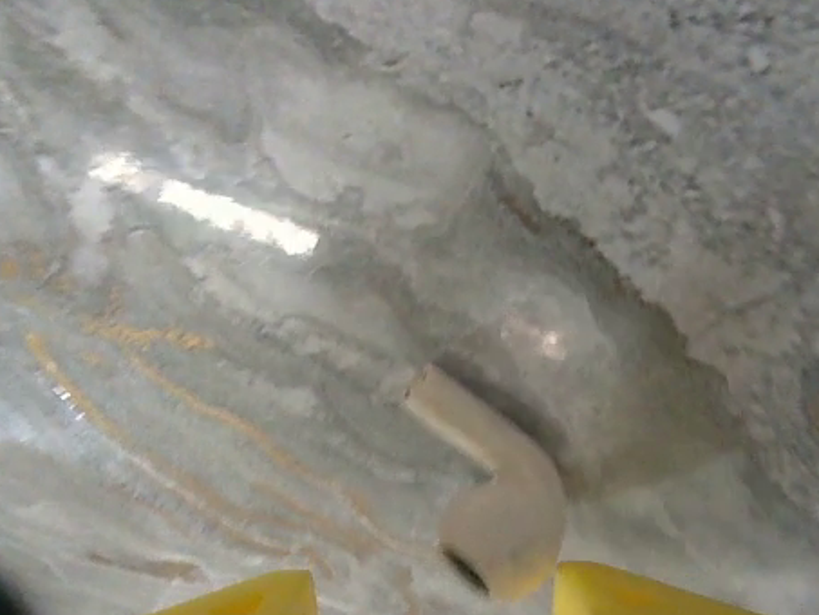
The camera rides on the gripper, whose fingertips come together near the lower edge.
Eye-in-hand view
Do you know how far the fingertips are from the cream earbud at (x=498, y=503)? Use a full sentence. The Euclidean distance from the gripper fingertips to the cream earbud at (x=498, y=503) is 1.6 cm.
